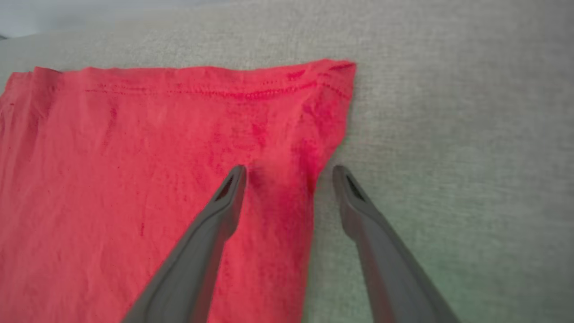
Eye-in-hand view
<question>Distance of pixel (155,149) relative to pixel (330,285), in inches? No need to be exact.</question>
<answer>Around 6 in.</answer>
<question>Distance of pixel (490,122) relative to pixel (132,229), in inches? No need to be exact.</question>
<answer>Around 10 in.</answer>
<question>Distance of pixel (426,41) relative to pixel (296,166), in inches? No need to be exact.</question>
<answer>Around 4 in.</answer>
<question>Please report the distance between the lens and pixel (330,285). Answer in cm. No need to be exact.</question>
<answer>Around 12 cm.</answer>
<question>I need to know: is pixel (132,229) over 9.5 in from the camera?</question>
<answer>No.</answer>
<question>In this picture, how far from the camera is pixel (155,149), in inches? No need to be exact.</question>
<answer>Around 7 in.</answer>
